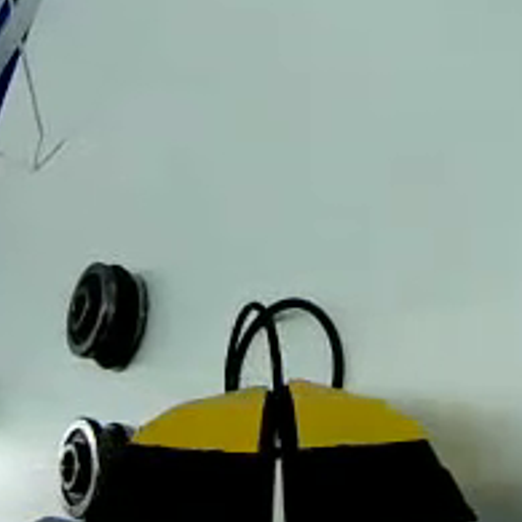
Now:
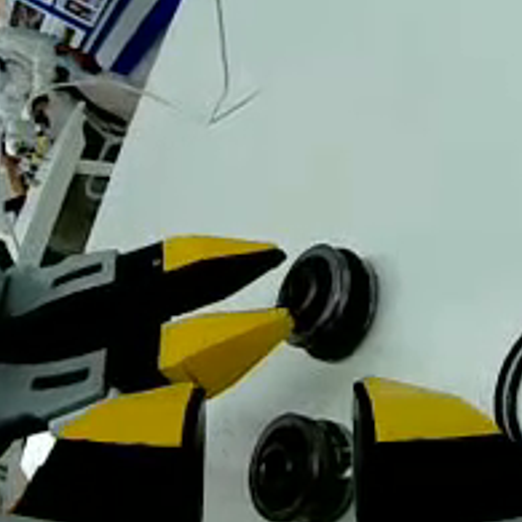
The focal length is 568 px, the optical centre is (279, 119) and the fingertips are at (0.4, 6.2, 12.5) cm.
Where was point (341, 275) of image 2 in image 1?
[108, 287]
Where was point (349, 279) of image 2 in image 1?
[115, 291]
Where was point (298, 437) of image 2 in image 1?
[84, 438]
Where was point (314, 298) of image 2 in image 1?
[88, 311]
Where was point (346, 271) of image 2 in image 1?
[113, 284]
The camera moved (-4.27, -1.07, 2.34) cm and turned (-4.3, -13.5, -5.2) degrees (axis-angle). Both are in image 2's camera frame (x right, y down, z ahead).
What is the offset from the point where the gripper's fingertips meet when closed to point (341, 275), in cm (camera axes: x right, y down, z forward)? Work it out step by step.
In image 1: (108, 287)
Lens distortion: too large to triangulate
Estimated depth: about 19.8 cm
Right of the camera: about 2.2 cm
Down from the camera: about 5.6 cm
Offset = (right, down, depth) - fingertips = (2.2, 5.6, 19.8) - (0.4, 6.2, 12.5) = (1.8, -0.6, 7.3) cm
Would closing now pinch that exact spot? no
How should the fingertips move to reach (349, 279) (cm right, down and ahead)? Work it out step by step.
In image 1: (115, 291)
Lens distortion: too large to triangulate
Estimated depth: about 19.6 cm
Right of the camera: about 2.5 cm
Down from the camera: about 5.7 cm
Offset = (right, down, depth) - fingertips = (2.5, 5.7, 19.6) - (0.4, 6.2, 12.5) = (2.1, -0.5, 7.1) cm
Would closing now pinch that exact spot? no
